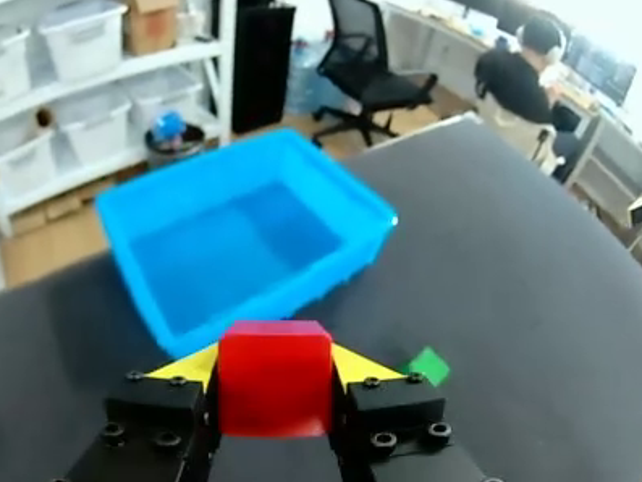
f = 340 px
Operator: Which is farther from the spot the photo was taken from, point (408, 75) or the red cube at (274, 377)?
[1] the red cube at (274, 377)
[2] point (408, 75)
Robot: 2
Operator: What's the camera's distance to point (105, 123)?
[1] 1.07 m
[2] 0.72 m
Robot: 1
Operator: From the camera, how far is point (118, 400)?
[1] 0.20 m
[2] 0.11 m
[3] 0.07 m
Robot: 3
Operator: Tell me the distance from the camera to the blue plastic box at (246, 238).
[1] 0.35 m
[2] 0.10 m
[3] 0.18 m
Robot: 1
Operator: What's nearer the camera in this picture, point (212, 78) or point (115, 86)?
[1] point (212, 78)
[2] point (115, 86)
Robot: 2
